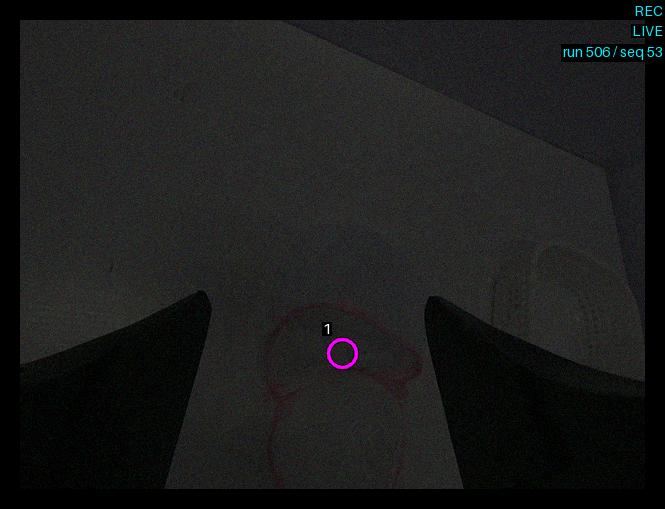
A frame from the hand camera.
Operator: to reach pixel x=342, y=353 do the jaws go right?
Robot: yes
